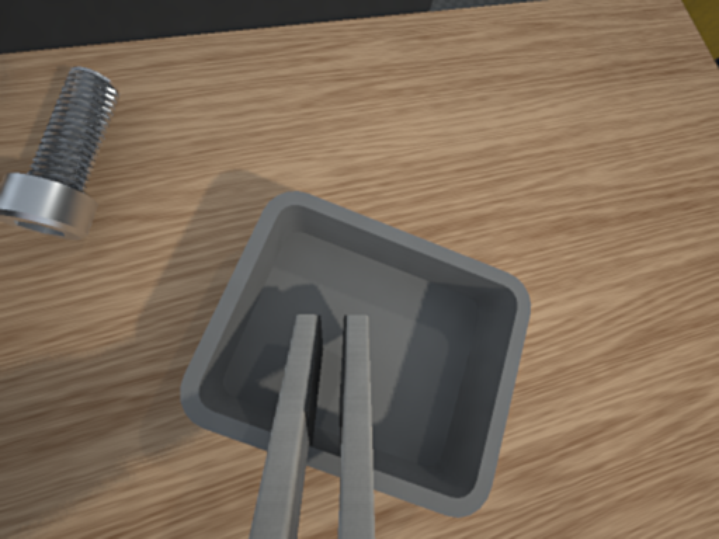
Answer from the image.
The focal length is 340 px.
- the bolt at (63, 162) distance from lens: 142 millimetres
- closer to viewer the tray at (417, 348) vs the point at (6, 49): the tray at (417, 348)
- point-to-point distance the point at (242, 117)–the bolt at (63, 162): 82 millimetres
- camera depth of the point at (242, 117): 182 millimetres
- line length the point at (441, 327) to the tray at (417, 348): 16 millimetres
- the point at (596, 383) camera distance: 175 millimetres
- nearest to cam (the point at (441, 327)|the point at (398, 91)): the point at (441, 327)
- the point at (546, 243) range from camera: 190 millimetres
